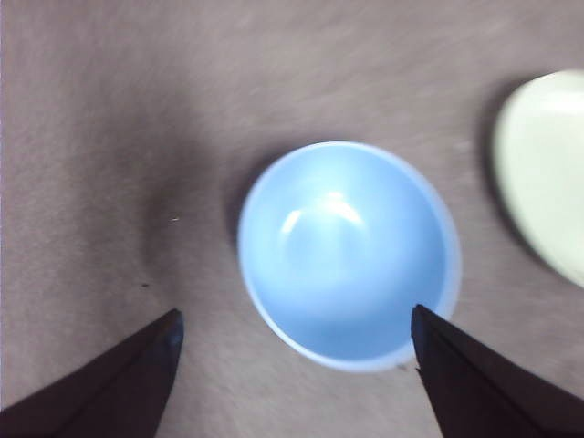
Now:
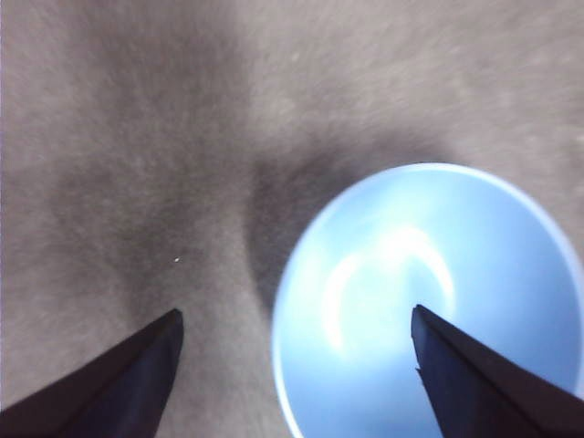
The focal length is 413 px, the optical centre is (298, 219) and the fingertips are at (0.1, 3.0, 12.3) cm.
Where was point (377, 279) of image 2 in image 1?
[314, 228]
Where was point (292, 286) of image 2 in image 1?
[250, 229]
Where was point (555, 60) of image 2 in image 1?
[438, 94]
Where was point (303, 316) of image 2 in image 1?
[264, 251]
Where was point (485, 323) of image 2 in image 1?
[385, 255]
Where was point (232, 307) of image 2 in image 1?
[215, 253]
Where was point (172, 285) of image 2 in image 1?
[172, 236]
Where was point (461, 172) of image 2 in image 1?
[361, 149]
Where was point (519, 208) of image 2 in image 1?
[405, 179]
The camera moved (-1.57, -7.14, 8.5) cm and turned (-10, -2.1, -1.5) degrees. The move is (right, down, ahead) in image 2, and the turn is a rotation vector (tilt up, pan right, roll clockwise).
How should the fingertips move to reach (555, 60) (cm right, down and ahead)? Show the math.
Same point in image 1: (438, 94)
Lens distortion: small
Corrected for the turn = (438, 94) rotated by (10, 2.1, 1.5) degrees = (471, 12)
Parallax in x = 471 - 555 = -84 px
Pixels from centre = 471 - 298 = 173 px
Depth = (focal length * move right - pixels from centre * move ahead) / parallax = (413 * (-1.57) - 173 * 8.5) / (-84) = (-648.41 - 1470.5) / (-84) = -2118.91 / (-84) = 25.2 cm
Right of the camera = (x - centre x) * depth / focal length = (555 - 298) * 25.2 / 413 = 15.7 cm
Down from the camera = (y - centre y) * depth / focal length = (60 - 219) * 25.2 / 413 = -9.7 cm
From the fingertips = (right, down, depth) - fingertips = (15.7, -9.7, 25.2) - (0.1, 3.0, 12.3) = (15.6, -12.7, 12.9) cm
Between the fingers? no
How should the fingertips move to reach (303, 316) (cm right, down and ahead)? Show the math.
Same point in image 1: (264, 251)
Lens distortion: small
Corrected for the turn = (264, 251) rotated by (10, 2.1, 1.5) degrees = (279, 178)
Parallax in y = 178 - 316 = -138 px
Pixels from centre = 178 - 219 = -41 px
Depth = (focal length * move down - pixels from centre * move ahead) / parallax = (413 * (-7.14) - (-41) * 8.5) / (-138) = (-2948.82 - (-348.5)) / (-138) = -2600.32 / (-138) = 18.8 cm
Right of the camera = (x - centre x) * depth / focal length = (303 - 298) * 18.8 / 413 = 0.2 cm
Down from the camera = (y - centre y) * depth / focal length = (316 - 219) * 18.8 / 413 = 4.4 cm
From the fingertips = (right, down, depth) - fingertips = (0.2, 4.4, 18.8) - (0.1, 3.0, 12.3) = (0.1, 1.4, 6.5) cm
Between the fingers? no
